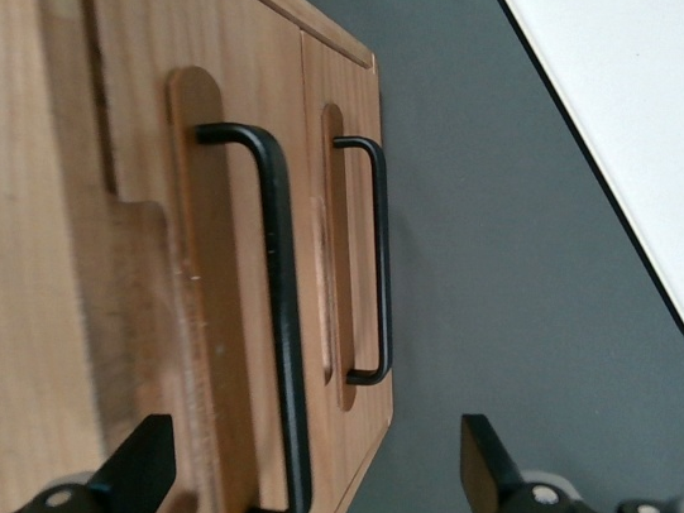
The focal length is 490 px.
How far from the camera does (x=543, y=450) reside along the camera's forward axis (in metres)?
0.434

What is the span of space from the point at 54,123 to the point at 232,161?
73mm

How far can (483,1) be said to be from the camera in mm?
384

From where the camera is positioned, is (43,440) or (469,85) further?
(469,85)

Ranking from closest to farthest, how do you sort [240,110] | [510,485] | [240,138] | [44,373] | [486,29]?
1. [510,485]
2. [44,373]
3. [240,138]
4. [240,110]
5. [486,29]

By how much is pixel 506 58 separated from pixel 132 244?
0.346 m

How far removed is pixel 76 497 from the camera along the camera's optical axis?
9.7 cm

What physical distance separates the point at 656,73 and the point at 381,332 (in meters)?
0.276

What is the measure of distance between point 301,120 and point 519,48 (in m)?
0.221

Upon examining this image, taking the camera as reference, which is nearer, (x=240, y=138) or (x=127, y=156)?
(x=127, y=156)

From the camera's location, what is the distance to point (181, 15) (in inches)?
6.48

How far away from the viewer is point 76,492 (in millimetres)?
99

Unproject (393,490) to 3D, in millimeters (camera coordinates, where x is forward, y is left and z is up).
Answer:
(496, -53, -240)

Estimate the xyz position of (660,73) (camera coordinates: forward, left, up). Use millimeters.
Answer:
(352, -232, 133)

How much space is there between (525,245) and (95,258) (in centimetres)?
35.4

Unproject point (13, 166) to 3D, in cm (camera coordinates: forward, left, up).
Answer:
(12.7, 8.6, 2.4)

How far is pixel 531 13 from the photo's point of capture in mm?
372

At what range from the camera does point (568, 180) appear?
1.270 ft

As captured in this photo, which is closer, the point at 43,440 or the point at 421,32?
the point at 43,440

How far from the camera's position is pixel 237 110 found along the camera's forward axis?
7.76 inches

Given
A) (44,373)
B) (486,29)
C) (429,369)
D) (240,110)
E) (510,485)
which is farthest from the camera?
(429,369)

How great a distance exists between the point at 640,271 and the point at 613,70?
0.156 metres

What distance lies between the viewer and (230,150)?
0.613 ft
